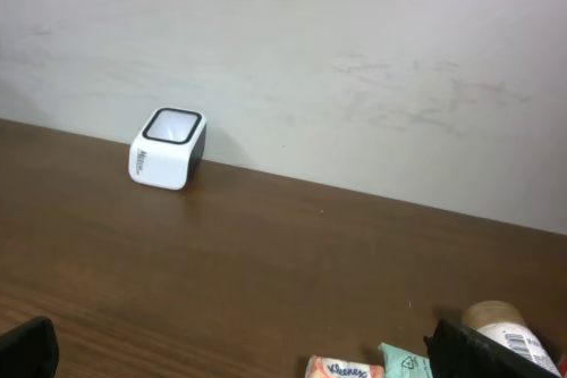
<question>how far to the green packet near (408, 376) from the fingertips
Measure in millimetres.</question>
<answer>Roughly 228 millimeters.</answer>
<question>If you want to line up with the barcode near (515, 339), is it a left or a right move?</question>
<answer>Right.</answer>
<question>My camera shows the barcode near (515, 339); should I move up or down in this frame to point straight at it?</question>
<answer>Down.</answer>
